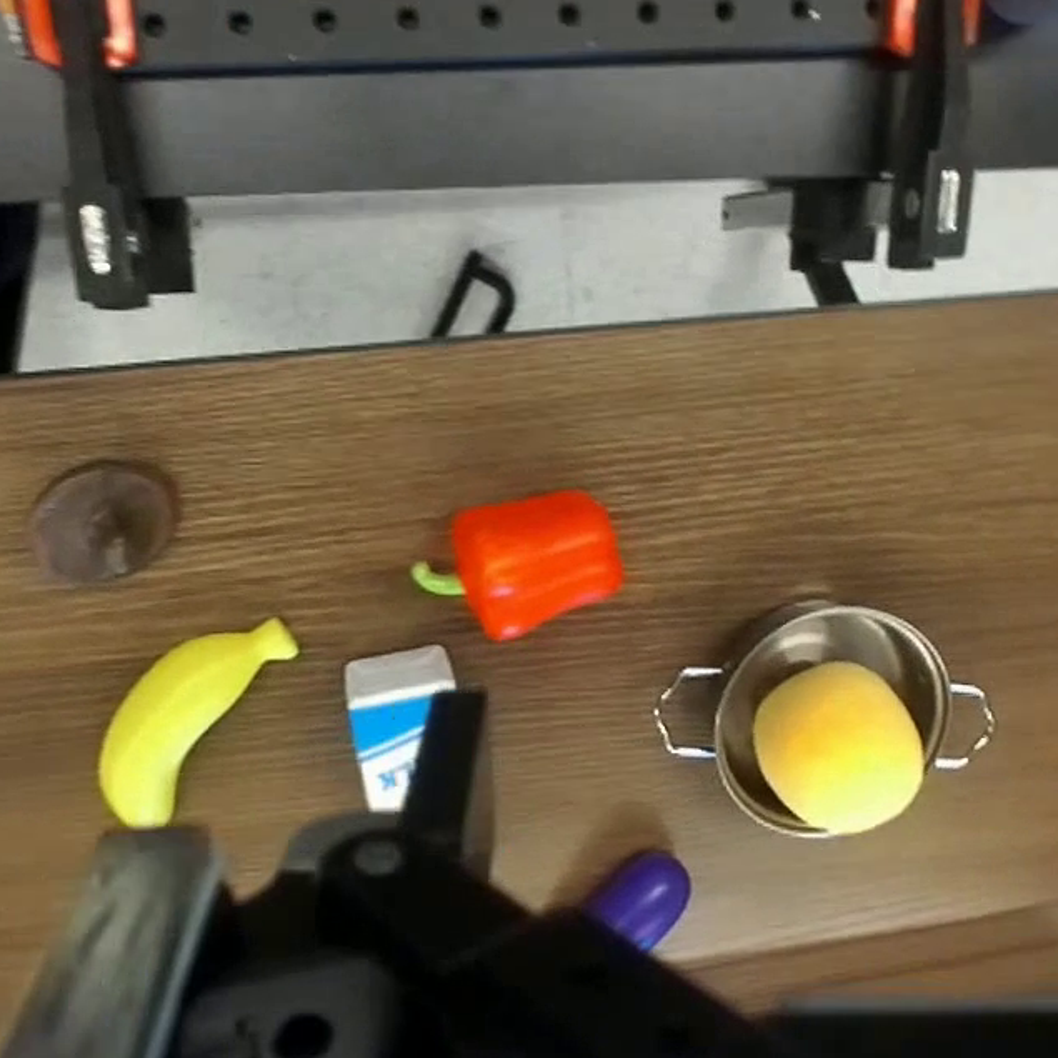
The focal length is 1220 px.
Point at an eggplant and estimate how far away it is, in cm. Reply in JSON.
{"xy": [642, 898], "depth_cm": 51.8}
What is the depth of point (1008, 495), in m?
0.503
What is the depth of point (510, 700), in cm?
49.0
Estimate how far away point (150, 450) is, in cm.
43.6
